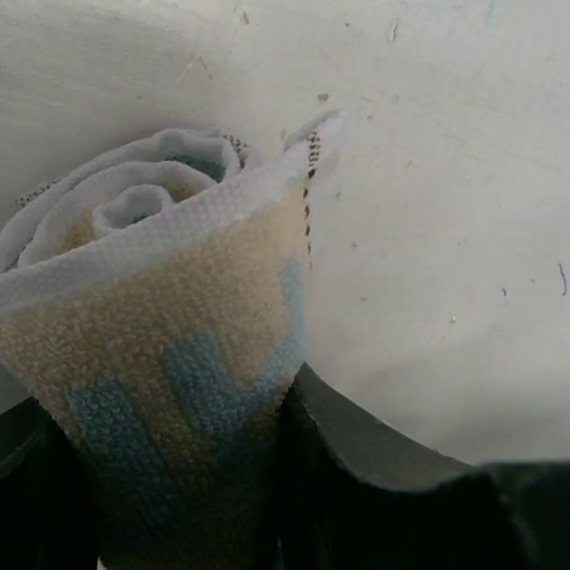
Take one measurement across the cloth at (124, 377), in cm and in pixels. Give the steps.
Actual size ≈ 9.4 cm
Opposite edges: (101, 559), (156, 134)
Size in the image = √((156 − 101)² + (559 − 134)²) = 429 px
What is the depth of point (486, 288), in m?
0.23
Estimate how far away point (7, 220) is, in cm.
12.6
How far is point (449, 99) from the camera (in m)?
0.18
